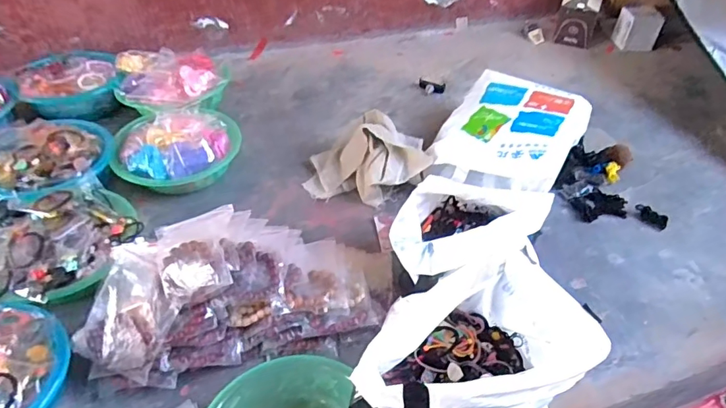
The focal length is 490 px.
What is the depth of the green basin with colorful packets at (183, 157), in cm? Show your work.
Edges: (115, 151), (239, 151)
Real span: about 24.6 cm
Apparent span = 239 - 115 = 124 px
Distance from the camera = focal length * real span / apparent span = 490 * 24.6 / 124 = 97.2 cm
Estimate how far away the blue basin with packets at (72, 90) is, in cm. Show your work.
Edges: (15, 81), (116, 81)
Real span: about 22.3 cm
Apparent span = 116 - 15 = 101 px
Distance from the camera = focal length * real span / apparent span = 490 * 22.3 / 101 = 108.2 cm
